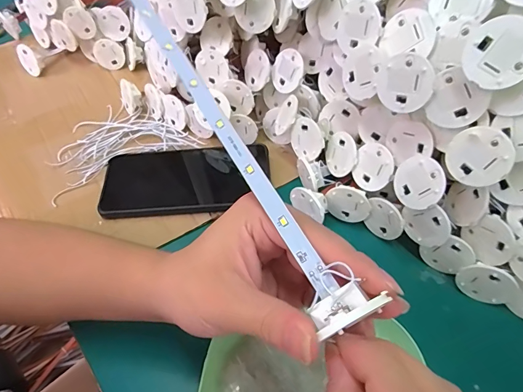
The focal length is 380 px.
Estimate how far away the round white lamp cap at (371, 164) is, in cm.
31.1
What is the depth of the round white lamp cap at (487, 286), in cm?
28.1
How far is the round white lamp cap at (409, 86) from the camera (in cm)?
25.7
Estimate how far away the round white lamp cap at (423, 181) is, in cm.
27.8
